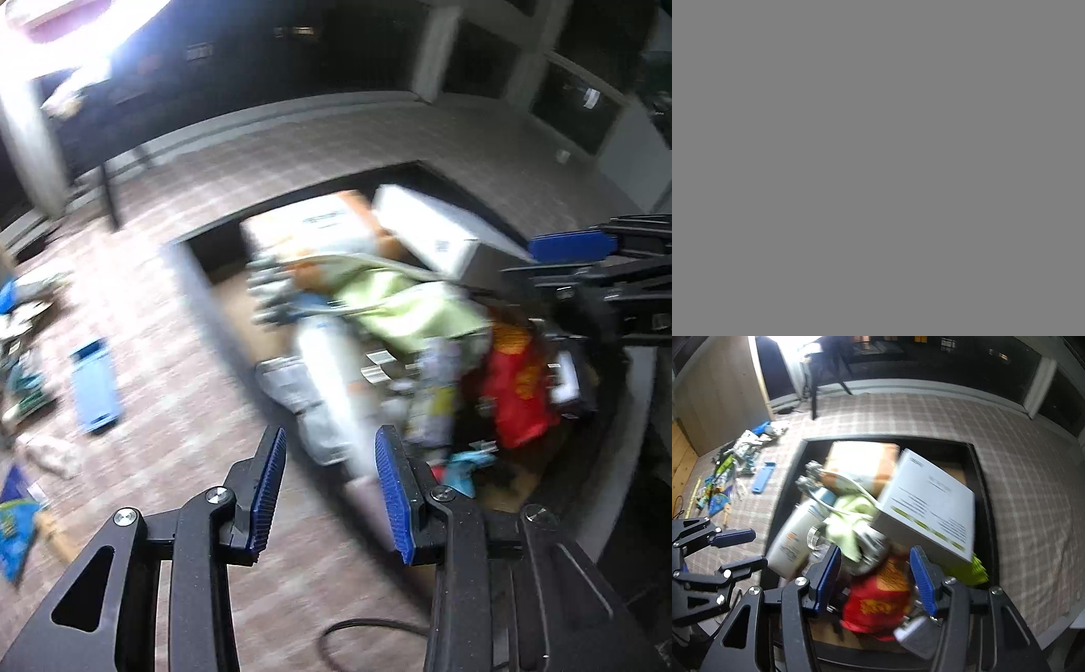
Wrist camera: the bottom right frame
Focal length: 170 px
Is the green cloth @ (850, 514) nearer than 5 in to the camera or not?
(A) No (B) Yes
A
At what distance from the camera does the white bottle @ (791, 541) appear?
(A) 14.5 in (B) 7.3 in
B
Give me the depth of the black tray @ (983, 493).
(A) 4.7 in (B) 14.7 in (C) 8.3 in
C
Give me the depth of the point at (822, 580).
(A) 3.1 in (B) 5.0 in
A
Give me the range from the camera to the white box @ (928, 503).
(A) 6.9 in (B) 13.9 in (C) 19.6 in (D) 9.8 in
A
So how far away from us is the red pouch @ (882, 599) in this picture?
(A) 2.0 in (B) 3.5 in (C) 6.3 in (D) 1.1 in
C
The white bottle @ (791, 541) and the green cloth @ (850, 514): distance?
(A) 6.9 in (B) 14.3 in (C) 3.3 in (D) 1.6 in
C
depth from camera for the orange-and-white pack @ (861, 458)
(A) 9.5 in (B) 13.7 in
A
